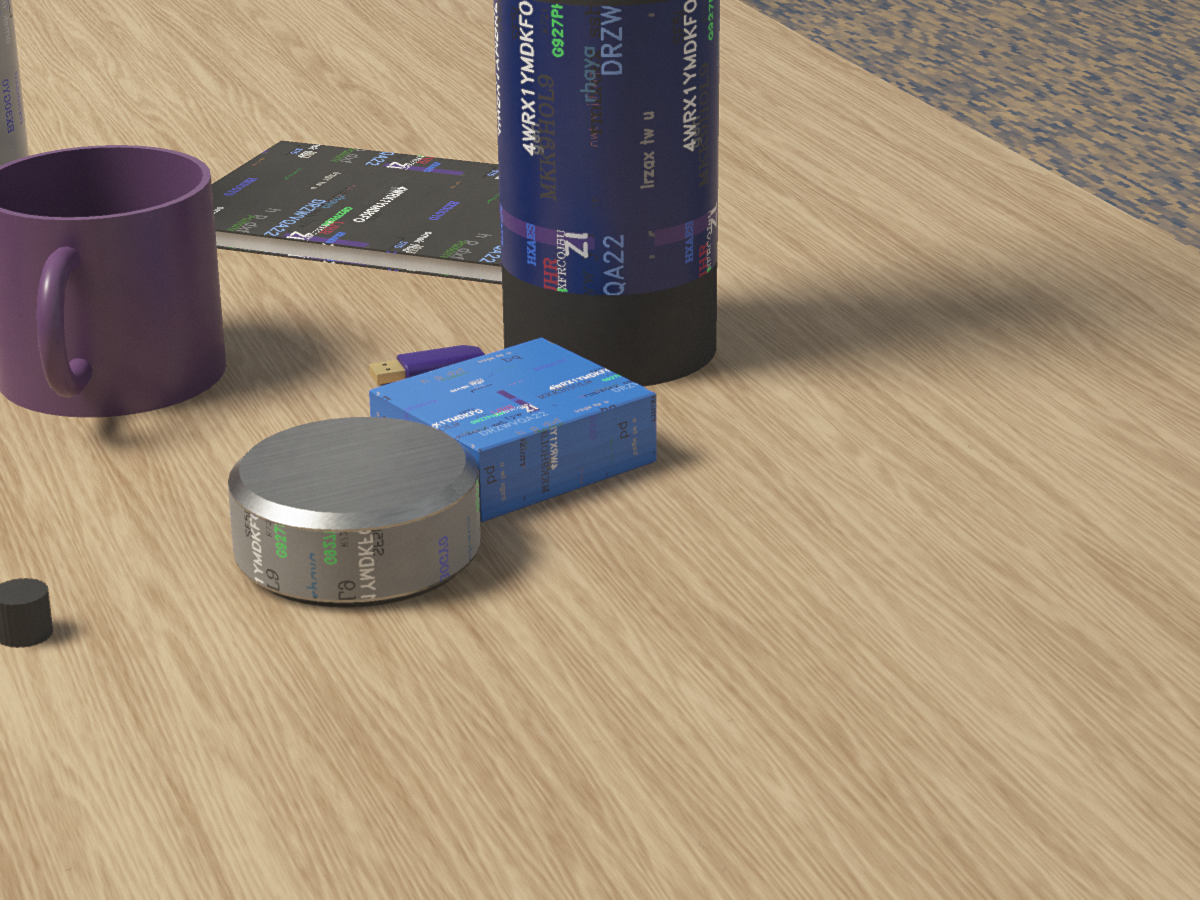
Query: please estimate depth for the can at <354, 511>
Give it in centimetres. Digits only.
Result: 81.0
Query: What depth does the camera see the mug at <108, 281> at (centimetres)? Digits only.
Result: 94.5
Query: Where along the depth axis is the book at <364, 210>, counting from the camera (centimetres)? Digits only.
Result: 115.6
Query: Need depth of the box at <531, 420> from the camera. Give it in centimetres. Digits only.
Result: 88.9
